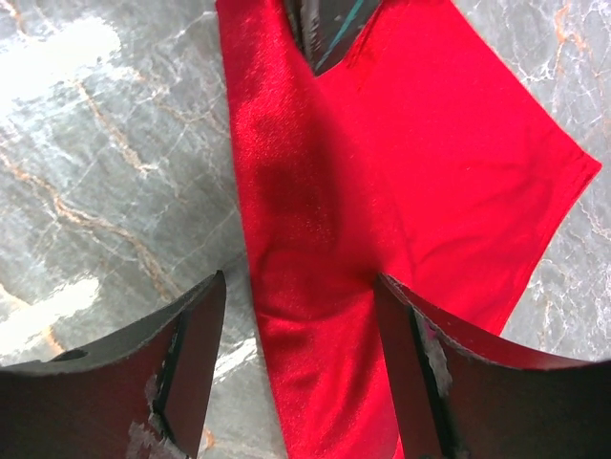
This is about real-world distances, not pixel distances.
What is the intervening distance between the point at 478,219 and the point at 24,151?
0.202 metres

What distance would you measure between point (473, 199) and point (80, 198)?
7.06 inches

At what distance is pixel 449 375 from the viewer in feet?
0.247

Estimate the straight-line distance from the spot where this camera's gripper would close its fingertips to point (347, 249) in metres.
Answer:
0.028

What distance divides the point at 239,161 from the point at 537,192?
0.174 metres

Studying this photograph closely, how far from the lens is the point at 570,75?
0.209m

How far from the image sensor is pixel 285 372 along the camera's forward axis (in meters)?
0.171

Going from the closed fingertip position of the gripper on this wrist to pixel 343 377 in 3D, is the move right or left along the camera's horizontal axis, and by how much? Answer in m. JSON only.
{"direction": "right", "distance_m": 0.021}

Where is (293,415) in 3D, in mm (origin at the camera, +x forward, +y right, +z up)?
(176, -5, -87)

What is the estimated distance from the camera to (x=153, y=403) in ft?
0.258

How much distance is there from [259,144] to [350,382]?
11.7cm

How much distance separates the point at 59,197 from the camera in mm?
126

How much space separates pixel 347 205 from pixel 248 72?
0.211ft

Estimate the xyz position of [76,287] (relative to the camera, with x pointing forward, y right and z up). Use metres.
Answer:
(0.134, -0.082, -0.021)

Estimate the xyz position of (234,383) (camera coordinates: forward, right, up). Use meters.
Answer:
(0.167, -0.031, -0.069)

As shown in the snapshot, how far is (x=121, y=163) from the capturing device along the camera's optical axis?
13.1 cm

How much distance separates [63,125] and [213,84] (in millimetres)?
52

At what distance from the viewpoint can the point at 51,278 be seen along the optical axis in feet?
0.426

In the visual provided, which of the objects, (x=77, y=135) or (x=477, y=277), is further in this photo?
(x=477, y=277)

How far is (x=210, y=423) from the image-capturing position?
0.167 m

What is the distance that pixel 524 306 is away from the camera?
0.779 ft

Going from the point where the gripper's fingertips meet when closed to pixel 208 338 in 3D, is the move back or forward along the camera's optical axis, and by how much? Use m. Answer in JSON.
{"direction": "back", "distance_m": 0.026}

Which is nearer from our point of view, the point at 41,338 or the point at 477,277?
the point at 41,338

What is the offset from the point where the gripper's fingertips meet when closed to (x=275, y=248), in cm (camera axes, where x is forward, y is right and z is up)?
(0.7, -1.0, 1.3)

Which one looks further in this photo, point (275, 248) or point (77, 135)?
point (275, 248)

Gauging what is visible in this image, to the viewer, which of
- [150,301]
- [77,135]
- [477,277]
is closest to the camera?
[77,135]

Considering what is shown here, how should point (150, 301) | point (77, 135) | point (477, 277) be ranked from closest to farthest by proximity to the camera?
point (77, 135)
point (150, 301)
point (477, 277)
